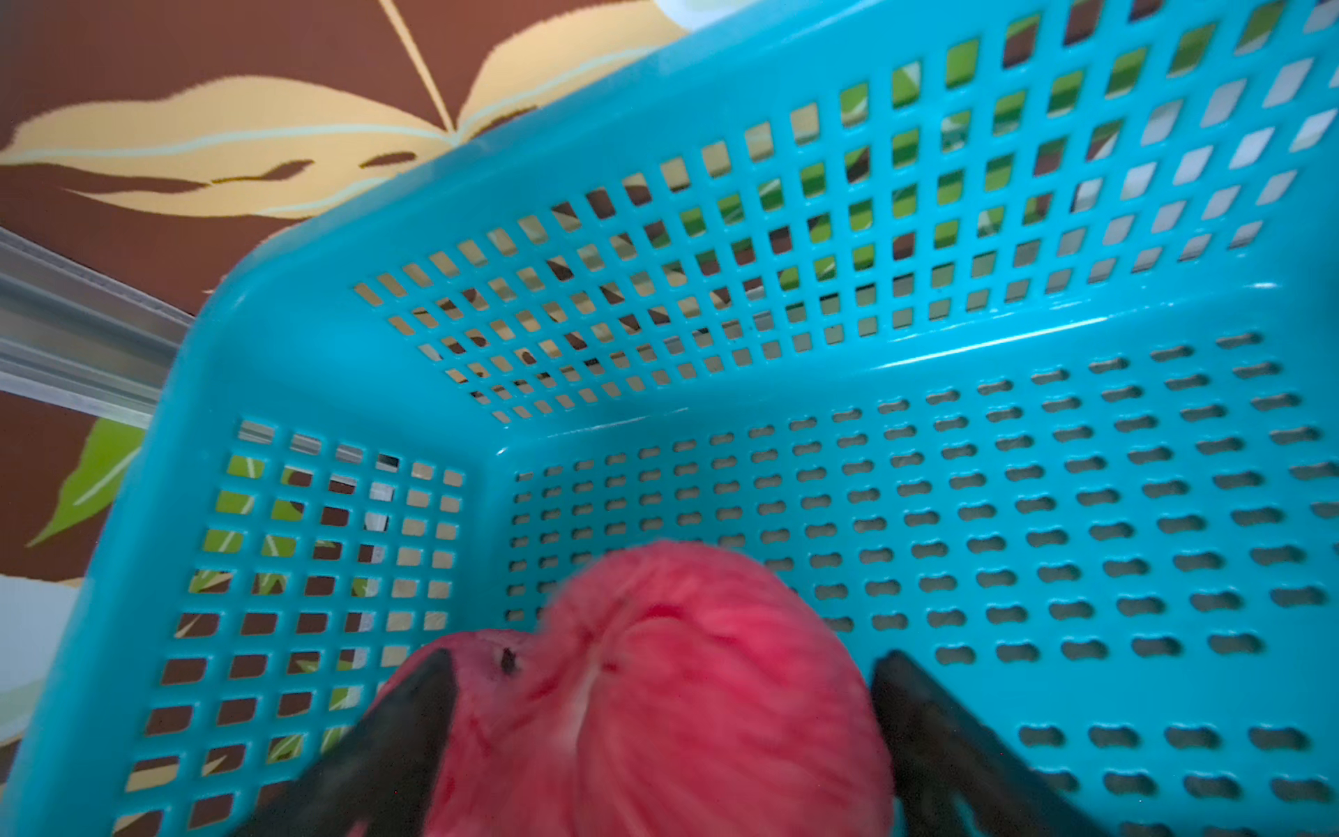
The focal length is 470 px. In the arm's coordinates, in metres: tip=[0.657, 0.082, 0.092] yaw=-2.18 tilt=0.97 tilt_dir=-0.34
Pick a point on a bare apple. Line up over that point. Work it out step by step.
Bare apple: pixel (673, 724)
Where the gripper would land: (666, 678)
Offset right in the image ~ 0.009 m
Offset up in the image ~ -0.005 m
Image right, in the arm's axes = (cos(yaw), sin(yaw)) = (cos(-2.18), sin(-2.18)) = (-0.572, -0.820)
Image up, in the arm's axes = (-sin(yaw), cos(yaw)) = (0.820, -0.572)
Move = offset right * image right + offset up * image up = 0.009 * (-0.572, -0.820) + (-0.005) * (0.820, -0.572) = (-0.009, -0.005) m
Target = tip + move = (0.657, 0.082) + (-0.009, -0.005) = (0.648, 0.077) m
Length of the move = sqrt((-0.009)**2 + (-0.005)**2) = 0.010 m
Lined up before moving (within 0.02 m)? 0.010 < 0.02, so yes
